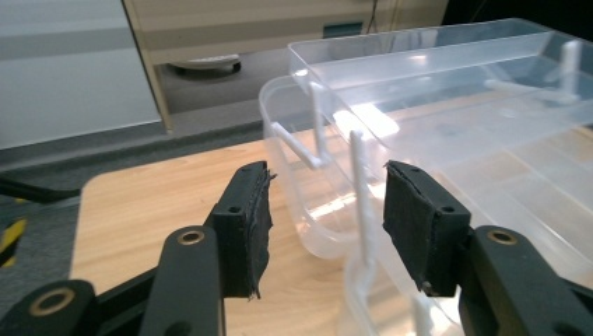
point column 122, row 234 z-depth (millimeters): 340
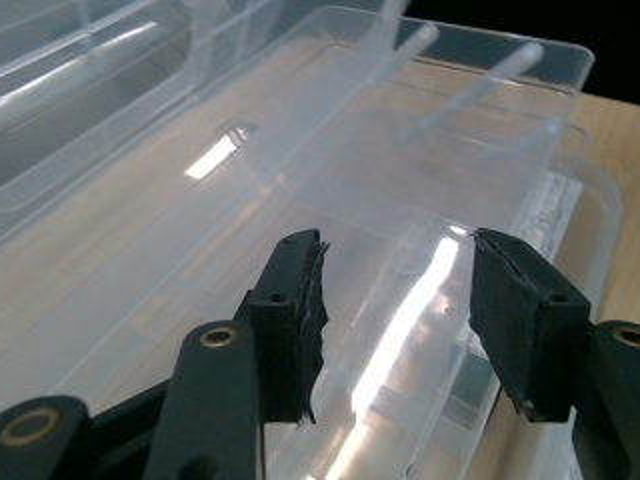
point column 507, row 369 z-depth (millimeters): 81
